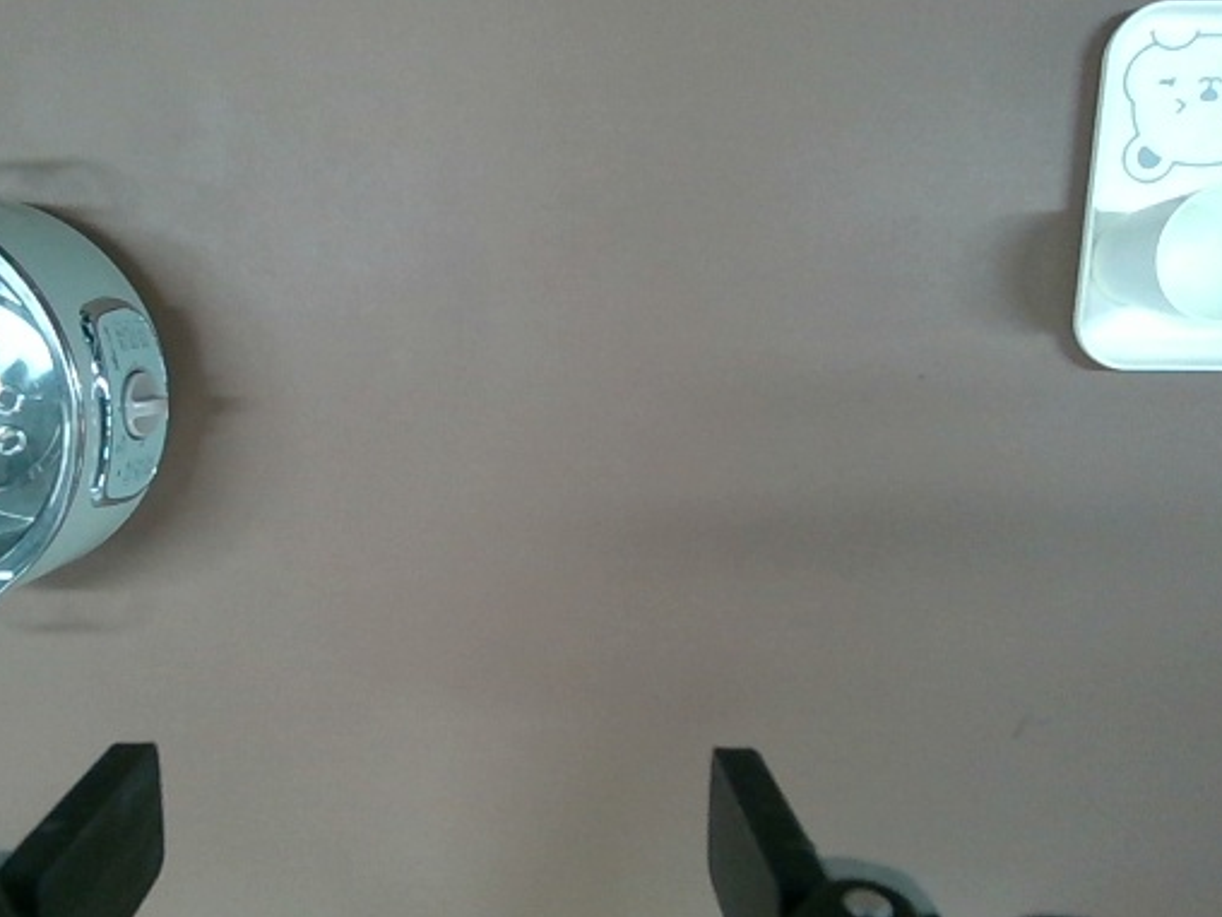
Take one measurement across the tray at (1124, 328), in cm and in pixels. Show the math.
Real size ≈ 22.4 cm
Opposite edges: (1164, 1), (1164, 371)
Size in pixels = 371 - 1 = 370 px
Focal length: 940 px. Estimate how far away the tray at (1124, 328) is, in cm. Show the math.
Depth = focal length * real size / size in pixels = 940 * 22.4 / 370 = 56.9 cm
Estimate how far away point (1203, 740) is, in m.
0.64
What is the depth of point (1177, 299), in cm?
50.8
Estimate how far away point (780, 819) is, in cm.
12.5
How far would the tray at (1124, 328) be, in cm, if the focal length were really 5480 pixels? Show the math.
Depth = focal length * real size / size in pixels = 5480 * 22.4 / 370 = 331.8 cm
